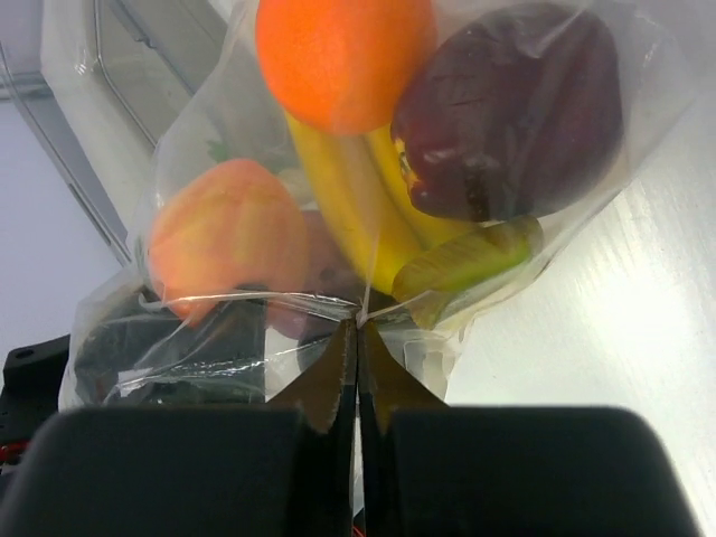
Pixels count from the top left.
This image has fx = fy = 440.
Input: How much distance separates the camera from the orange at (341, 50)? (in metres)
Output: 0.153 metres
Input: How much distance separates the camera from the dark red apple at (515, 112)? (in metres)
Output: 0.159 metres
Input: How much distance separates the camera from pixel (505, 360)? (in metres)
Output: 0.284 metres
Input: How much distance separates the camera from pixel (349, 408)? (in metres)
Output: 0.076 metres
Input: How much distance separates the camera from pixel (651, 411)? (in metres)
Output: 0.229 metres
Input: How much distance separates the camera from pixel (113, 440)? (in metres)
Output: 0.032 metres
